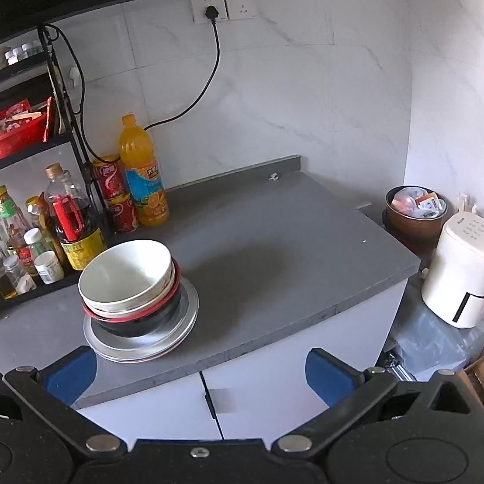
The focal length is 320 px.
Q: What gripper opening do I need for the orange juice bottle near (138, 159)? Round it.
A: Approximately 8cm.
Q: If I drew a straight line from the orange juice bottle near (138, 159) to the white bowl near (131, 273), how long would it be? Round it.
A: Roughly 30cm in a straight line.
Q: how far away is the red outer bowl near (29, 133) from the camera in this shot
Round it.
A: I'd estimate 54cm.
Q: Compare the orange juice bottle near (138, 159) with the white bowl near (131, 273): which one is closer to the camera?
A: The nearer one is the white bowl.
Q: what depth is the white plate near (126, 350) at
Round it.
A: 49cm, roughly.
